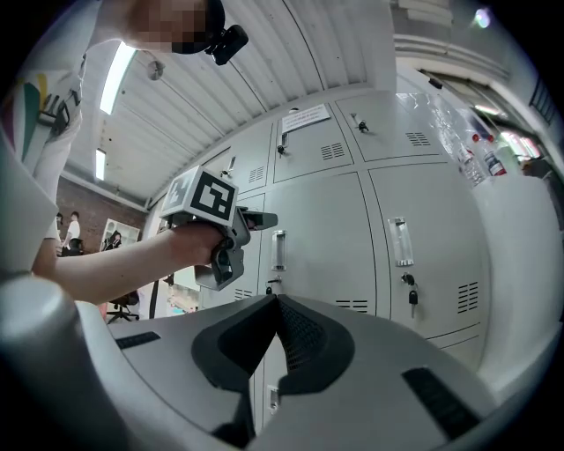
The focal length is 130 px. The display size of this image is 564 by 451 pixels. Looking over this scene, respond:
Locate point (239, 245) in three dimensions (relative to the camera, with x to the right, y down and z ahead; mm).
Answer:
(-59, 24, 192)

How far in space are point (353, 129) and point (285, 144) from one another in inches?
10.24

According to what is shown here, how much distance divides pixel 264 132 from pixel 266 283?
681 millimetres

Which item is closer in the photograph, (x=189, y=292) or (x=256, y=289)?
(x=256, y=289)

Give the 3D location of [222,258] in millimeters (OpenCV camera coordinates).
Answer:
(-87, 45, 192)

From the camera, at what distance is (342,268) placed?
274 mm

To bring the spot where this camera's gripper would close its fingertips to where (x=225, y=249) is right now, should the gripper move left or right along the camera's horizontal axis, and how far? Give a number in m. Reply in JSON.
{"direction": "left", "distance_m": 0.074}

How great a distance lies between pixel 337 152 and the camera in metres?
0.364

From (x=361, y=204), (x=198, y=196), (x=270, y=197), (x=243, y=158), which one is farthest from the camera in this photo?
(x=243, y=158)

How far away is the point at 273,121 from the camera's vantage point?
585mm

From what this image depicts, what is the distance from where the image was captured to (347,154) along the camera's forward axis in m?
0.347

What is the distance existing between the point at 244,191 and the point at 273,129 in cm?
36.5

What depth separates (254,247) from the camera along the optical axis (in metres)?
0.397

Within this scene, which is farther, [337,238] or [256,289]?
[256,289]

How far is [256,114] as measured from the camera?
4.534 feet

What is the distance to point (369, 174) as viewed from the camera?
30.2 centimetres

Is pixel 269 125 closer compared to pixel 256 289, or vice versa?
pixel 256 289

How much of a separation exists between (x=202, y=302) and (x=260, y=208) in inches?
16.71

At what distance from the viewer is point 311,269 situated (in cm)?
30.4

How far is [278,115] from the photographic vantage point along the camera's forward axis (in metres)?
1.210

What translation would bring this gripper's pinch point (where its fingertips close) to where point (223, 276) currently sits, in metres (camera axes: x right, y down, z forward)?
(-0.077, 0.018, 0.080)

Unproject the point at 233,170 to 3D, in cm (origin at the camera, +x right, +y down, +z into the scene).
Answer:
(-22.4, -28.5, 59.7)

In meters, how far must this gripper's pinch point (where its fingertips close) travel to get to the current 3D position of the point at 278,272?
0.240

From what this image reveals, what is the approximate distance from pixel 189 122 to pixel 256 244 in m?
2.149

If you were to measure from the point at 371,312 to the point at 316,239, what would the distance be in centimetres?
20.6

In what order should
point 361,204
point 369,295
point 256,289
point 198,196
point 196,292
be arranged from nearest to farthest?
1. point 198,196
2. point 369,295
3. point 361,204
4. point 256,289
5. point 196,292

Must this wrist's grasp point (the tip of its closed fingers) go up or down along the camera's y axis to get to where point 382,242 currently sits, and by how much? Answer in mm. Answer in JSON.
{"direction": "up", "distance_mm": 23}
